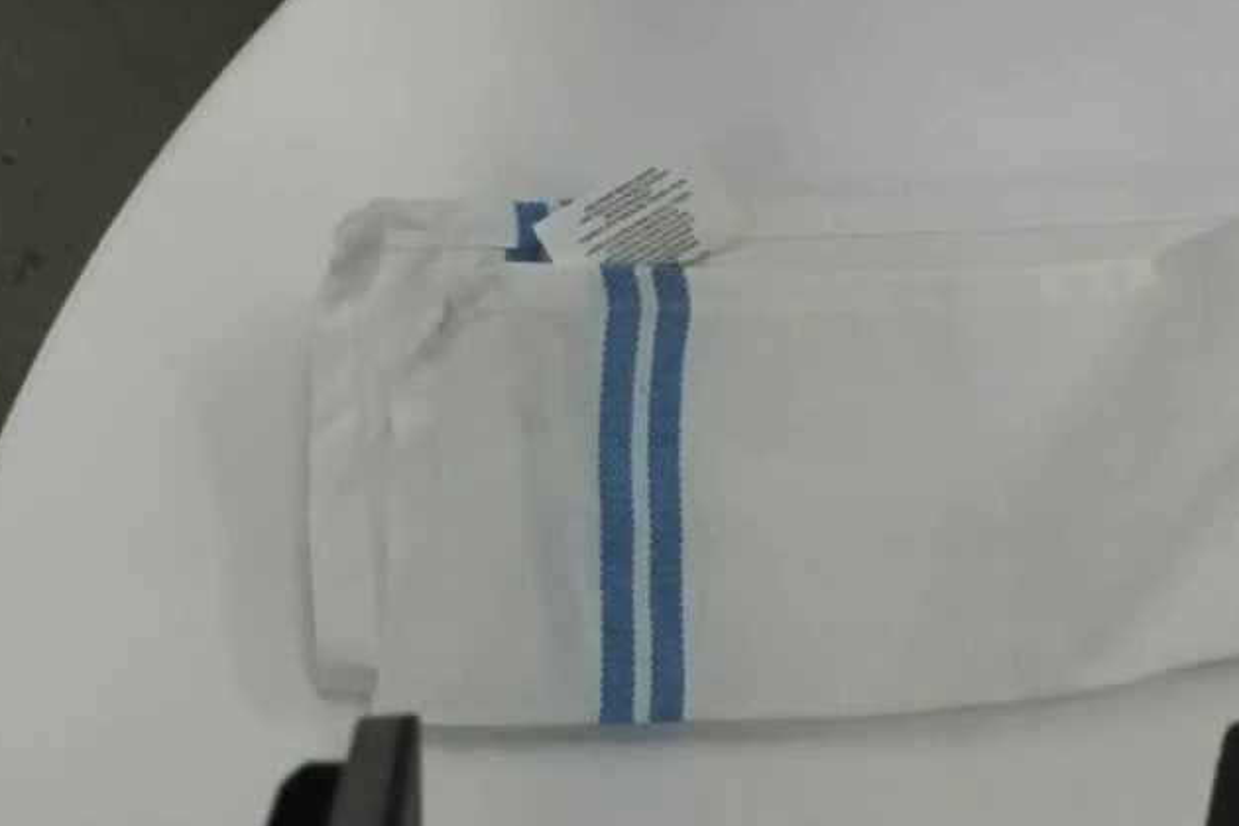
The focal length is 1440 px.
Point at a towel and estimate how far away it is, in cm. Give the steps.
Position in the image: (909, 488)
Edge pixels: (876, 190), (895, 715)
Span in pixels = √((895 - 876)² + (715 - 190)²) = 525 px
Actual span ≈ 15.8 cm
Depth = focal length × actual span / span in pixels = 1440 × 15.8 / 525 = 43.3 cm
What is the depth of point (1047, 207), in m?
0.436
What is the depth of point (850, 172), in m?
0.431
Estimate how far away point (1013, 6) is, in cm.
43.2
